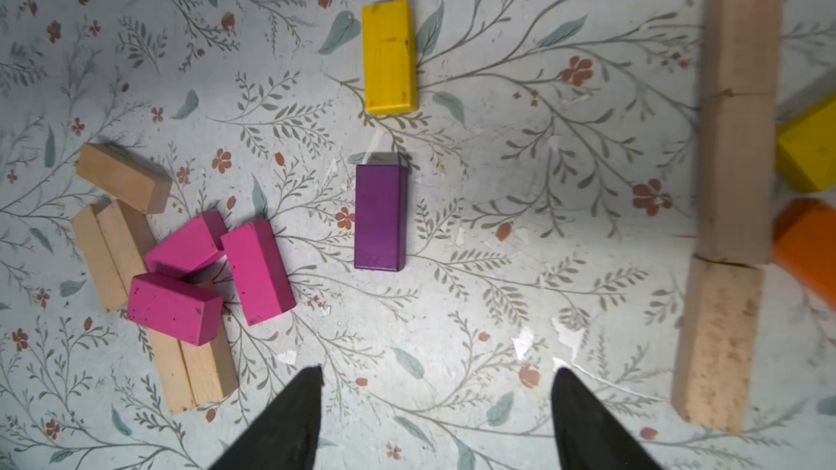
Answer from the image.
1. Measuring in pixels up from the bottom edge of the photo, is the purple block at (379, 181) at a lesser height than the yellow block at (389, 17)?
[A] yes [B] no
A
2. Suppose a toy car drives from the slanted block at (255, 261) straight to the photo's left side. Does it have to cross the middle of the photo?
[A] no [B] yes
A
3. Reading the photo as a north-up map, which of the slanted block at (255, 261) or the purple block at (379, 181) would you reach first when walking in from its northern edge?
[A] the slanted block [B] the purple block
B
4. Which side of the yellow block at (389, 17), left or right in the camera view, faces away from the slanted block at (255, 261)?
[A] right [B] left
A
